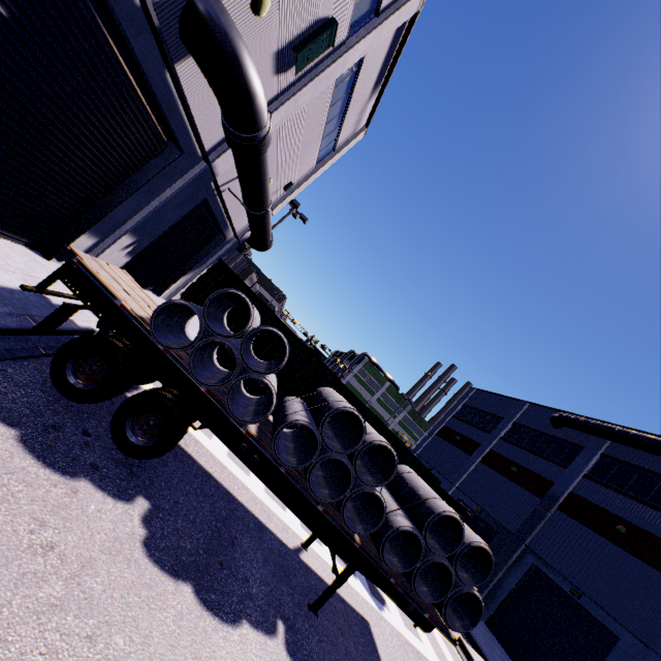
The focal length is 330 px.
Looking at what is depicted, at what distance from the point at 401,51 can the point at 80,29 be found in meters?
13.3

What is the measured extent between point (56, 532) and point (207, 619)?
2.10 m

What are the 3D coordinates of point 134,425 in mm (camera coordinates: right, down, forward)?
(-3215, 1553, 5430)

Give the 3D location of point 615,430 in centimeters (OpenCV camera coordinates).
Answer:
(1773, 621, 2059)

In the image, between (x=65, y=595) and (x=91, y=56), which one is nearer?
(x=65, y=595)

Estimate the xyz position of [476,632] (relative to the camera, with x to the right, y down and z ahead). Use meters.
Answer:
(6.63, 13.70, 14.99)

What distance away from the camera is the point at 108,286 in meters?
5.53

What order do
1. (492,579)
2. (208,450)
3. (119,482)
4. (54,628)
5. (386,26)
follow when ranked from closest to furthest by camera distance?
(54,628)
(119,482)
(208,450)
(386,26)
(492,579)

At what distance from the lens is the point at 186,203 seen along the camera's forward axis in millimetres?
11234

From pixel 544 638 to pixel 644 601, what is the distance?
508 cm

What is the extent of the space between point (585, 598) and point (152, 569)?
72.4ft

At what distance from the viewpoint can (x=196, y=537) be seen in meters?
5.14

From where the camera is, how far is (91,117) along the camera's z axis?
6512 millimetres

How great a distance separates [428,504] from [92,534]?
5557 mm

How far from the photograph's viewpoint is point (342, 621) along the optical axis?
6730 millimetres

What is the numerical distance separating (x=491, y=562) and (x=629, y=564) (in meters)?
16.8

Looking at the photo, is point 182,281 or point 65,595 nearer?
point 65,595

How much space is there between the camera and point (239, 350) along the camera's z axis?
579 centimetres

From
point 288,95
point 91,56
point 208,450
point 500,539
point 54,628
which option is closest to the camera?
point 54,628

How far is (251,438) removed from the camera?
19.1ft

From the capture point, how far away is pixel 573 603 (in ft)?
55.7

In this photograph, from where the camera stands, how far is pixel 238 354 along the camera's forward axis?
5.70m

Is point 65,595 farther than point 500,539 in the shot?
No
